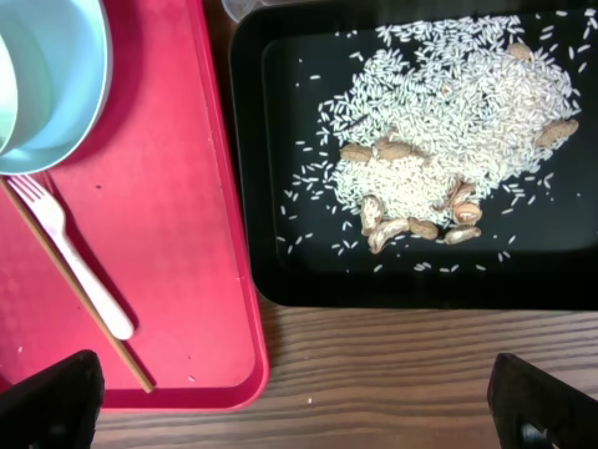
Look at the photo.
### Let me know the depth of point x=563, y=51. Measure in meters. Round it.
The depth is 0.24 meters.

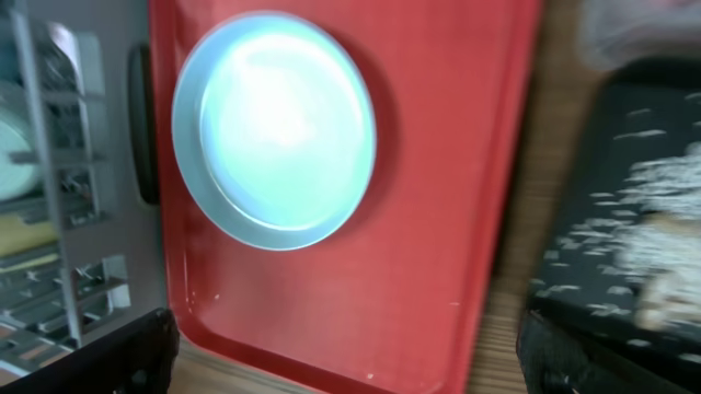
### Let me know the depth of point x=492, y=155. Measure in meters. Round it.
The depth is 0.24 meters.

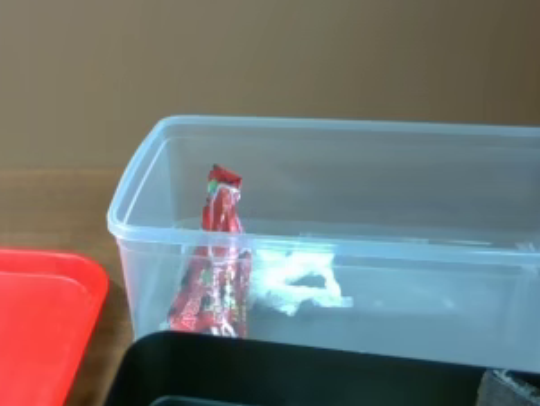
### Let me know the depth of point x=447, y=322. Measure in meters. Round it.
The depth is 0.32 meters.

